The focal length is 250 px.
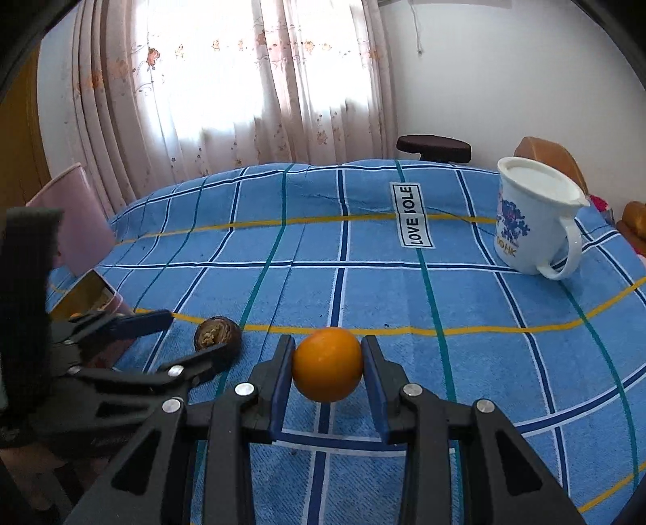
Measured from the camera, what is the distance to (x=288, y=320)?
19.0 centimetres

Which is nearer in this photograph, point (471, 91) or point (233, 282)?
point (233, 282)

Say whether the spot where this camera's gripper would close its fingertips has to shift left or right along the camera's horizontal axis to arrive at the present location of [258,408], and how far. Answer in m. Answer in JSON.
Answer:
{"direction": "left", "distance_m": 0.024}

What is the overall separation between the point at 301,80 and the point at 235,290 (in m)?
1.528

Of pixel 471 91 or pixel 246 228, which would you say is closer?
pixel 246 228

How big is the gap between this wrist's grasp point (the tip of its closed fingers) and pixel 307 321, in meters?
0.059

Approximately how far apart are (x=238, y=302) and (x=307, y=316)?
0.223ft

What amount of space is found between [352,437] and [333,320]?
89 millimetres

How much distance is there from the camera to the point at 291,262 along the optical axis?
0.246 meters

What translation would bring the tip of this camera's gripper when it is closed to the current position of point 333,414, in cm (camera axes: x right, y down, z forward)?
(0.3, 4.2, -0.2)

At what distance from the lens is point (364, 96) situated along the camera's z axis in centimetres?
158.8

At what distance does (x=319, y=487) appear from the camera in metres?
0.094

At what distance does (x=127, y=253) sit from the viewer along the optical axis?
0.339 metres

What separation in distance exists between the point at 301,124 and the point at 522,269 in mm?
1484

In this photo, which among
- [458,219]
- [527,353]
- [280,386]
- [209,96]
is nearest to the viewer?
[280,386]

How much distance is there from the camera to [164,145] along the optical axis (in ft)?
2.657

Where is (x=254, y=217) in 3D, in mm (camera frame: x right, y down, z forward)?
(-95, -81, 315)

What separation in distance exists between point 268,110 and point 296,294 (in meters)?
1.311

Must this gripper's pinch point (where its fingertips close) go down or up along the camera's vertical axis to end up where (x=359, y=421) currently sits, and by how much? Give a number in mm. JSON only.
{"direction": "down", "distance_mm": 43}

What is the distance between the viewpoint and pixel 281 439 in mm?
118

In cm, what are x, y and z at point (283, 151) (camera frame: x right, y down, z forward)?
(-23.8, -71.5, 125.5)

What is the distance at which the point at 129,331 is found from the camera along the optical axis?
0.144 meters

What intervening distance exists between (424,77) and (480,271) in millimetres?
2380

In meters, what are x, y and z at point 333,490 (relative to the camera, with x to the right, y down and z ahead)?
(0.004, 0.108, 0.092)

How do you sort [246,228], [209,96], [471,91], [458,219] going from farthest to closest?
[471,91] > [209,96] > [246,228] > [458,219]

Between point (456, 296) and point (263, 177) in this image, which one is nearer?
point (456, 296)

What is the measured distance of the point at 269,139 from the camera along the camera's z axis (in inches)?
47.57
